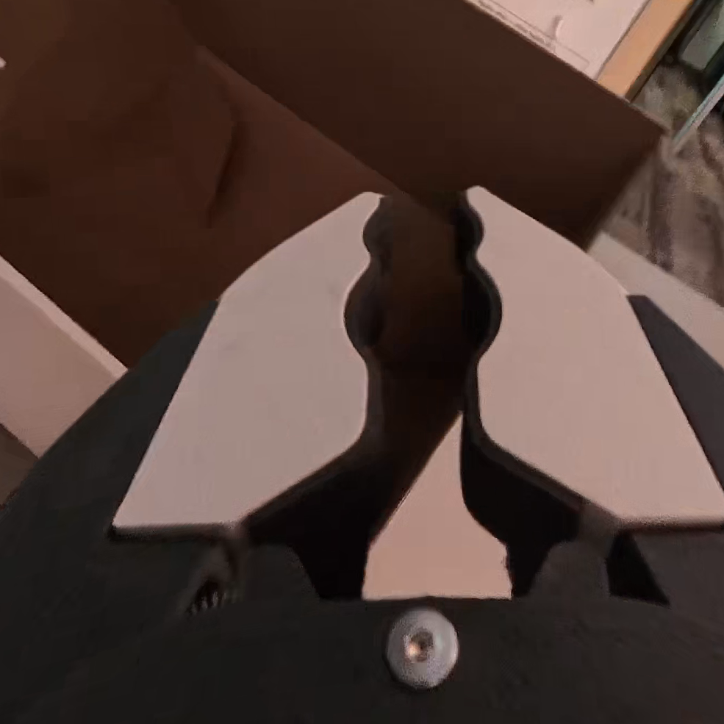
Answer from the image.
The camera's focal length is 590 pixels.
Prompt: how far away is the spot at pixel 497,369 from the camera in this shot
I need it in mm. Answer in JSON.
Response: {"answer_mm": 82}

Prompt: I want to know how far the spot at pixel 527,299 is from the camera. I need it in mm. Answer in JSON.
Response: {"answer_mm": 92}

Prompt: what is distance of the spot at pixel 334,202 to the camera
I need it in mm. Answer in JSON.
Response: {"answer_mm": 420}

